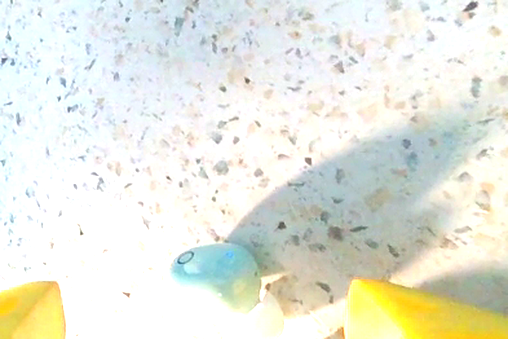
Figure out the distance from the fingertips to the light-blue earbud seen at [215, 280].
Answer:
0.011 meters
